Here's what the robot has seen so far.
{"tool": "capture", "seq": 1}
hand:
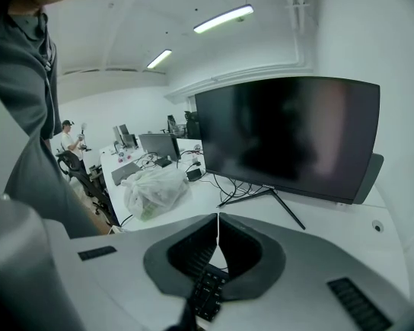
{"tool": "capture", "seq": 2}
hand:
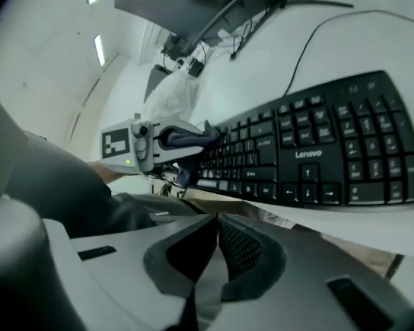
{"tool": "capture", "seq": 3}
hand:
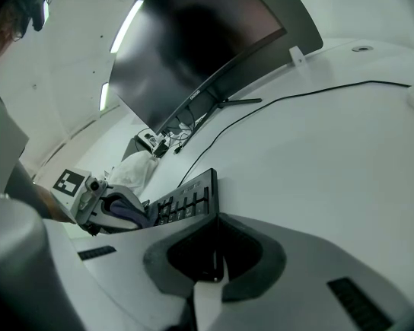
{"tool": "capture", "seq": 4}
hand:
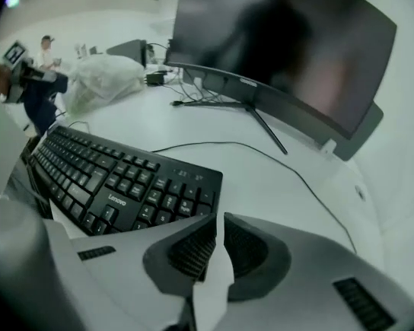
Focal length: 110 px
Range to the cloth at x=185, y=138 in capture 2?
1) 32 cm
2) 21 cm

2

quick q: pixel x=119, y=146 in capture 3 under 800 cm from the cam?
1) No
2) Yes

2

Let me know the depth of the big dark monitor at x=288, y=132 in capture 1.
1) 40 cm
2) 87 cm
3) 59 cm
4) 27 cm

4

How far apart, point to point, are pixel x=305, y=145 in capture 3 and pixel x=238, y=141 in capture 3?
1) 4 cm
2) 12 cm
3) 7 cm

2

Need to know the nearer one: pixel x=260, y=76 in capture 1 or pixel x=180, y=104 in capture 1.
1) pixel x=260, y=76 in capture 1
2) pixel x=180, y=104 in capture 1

1

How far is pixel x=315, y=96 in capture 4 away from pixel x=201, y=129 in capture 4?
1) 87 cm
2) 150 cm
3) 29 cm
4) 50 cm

3

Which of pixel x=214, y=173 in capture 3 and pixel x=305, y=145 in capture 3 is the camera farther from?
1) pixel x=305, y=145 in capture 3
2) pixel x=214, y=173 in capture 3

2

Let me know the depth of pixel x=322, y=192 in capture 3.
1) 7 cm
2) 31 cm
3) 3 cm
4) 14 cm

1

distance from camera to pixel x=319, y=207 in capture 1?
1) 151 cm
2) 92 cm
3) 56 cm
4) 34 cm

4

